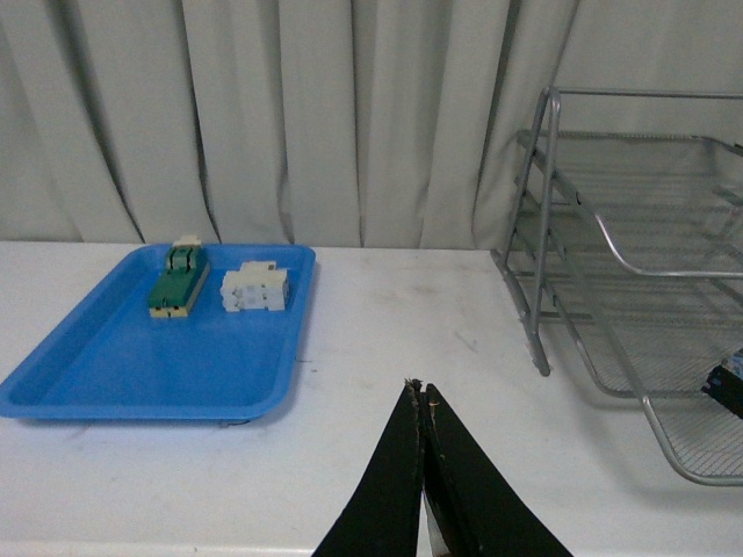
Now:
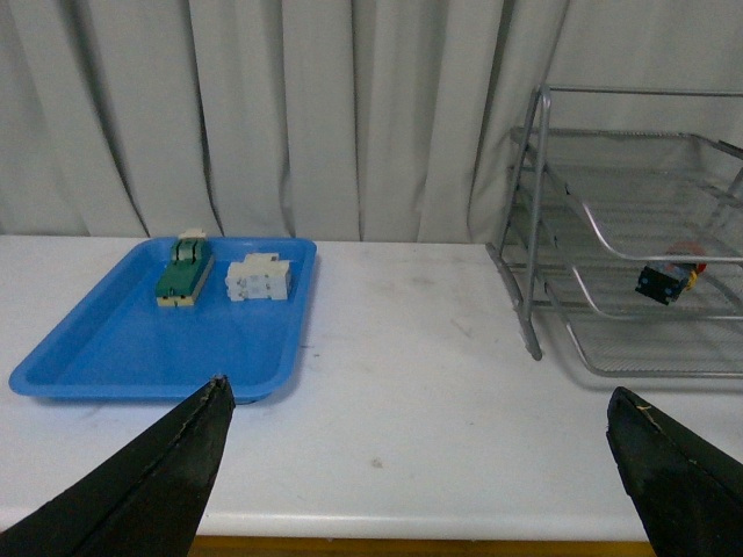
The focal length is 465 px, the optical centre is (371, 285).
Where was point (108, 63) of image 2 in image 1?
[99, 64]
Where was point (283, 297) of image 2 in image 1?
[281, 308]
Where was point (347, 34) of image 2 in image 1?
[347, 34]
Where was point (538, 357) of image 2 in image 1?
[546, 373]
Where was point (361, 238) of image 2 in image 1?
[362, 244]
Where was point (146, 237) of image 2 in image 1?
[141, 243]
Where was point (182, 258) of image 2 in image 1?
[176, 266]
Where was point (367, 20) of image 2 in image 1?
[368, 19]
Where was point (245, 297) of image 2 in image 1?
[241, 308]
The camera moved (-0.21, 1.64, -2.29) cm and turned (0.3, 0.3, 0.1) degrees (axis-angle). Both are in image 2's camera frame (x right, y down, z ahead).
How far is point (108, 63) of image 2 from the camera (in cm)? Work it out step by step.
Same point in image 1: (99, 64)
Lens distortion: small
Without the rotation = (99, 64) rotated by (-0.3, -0.3, -0.1) degrees = (96, 67)
Shift in x = 96 − 108 = -12 px
Pixels from centre = 96 − 371 = -275 px
Depth = (focal length × move right − pixels from centre × move ahead) ÷ shift = (465 × (-0.21) − (-275) × (-2.29)) ÷ (-12) = (-97.65 − 629.75) ÷ (-12) = -727.4 ÷ (-12) = 60.6 cm
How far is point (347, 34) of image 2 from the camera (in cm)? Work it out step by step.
Same point in image 1: (347, 34)
Lens distortion: small
Without the rotation = (347, 34) rotated by (-0.3, -0.3, -0.1) degrees = (344, 37)
Shift in x = 344 − 347 = -3 px, too small to triangulate
Estimated depth ≈ 58.1 cm
